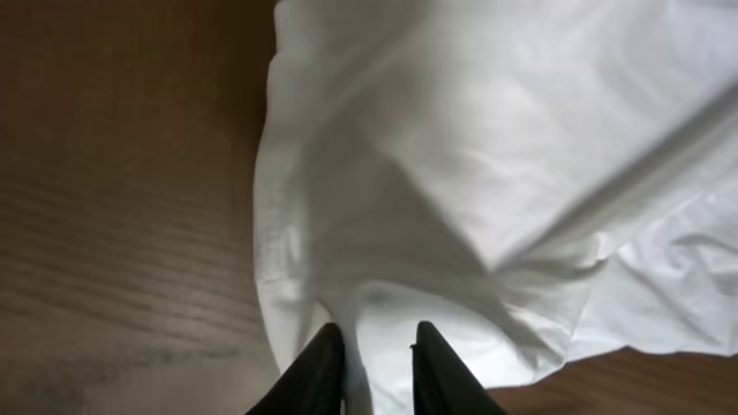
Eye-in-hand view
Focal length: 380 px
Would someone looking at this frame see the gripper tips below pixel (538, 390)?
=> no
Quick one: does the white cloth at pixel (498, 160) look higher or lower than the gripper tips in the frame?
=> higher
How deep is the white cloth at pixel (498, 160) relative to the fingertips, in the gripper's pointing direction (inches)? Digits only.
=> 5.0
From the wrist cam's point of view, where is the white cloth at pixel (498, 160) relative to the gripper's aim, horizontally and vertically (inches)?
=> 2.7 to the right, 0.2 up
